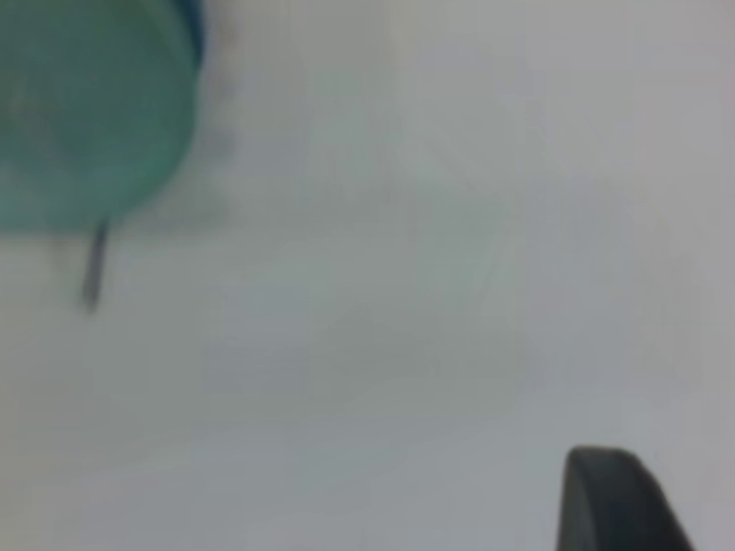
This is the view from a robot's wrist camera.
[request] I'd like the distance from the camera to the point at 528,474. Use millimeters.
[reply] The depth is 464 mm.
[request] Which object has the greater depth, the point at 556,102 or the point at 399,490?
[reply] The point at 556,102 is further.
[request] Is the rack seen at 95,267 in excess of 250 mm from the lens? Answer yes or no.
[reply] yes
[request] i need the depth for the point at 350,102
Use millimeters.
[reply] The depth is 557 mm.
